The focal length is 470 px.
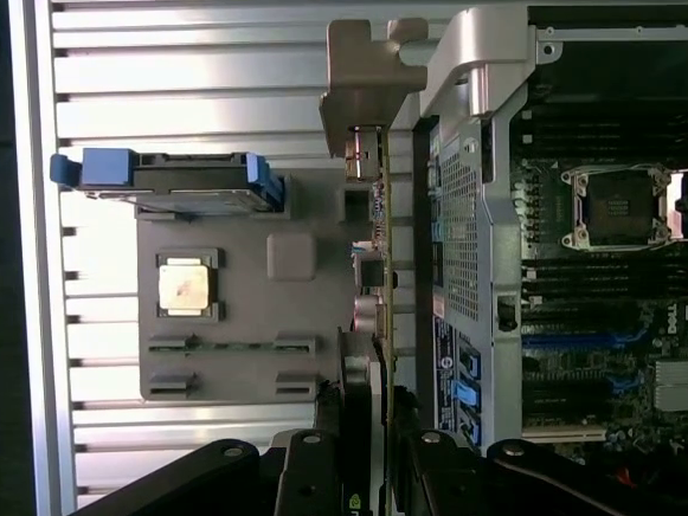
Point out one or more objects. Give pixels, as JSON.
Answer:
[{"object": "gpu", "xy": [383, 245]}]

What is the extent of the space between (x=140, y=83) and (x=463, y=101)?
0.29m

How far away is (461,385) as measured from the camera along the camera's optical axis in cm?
29.7

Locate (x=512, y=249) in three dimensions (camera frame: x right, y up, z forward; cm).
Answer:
(9.2, 0.5, 25.6)

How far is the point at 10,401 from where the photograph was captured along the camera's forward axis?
1240 mm

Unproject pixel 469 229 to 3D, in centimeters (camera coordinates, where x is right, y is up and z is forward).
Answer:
(7.9, 1.8, 29.5)

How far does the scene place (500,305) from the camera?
0.26 m

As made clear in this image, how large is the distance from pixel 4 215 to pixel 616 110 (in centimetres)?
140.1

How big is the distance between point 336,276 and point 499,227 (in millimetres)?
190

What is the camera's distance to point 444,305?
0.36m

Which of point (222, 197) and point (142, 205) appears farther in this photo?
point (142, 205)

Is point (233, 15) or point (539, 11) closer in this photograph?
point (539, 11)

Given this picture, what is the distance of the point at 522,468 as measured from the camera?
3.65 inches

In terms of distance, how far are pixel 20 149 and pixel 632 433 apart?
0.60 metres

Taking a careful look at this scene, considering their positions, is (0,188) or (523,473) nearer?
(523,473)

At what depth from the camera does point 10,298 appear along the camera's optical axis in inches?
48.35

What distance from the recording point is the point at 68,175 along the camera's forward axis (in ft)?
0.84

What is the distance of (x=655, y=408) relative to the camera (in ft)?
1.35
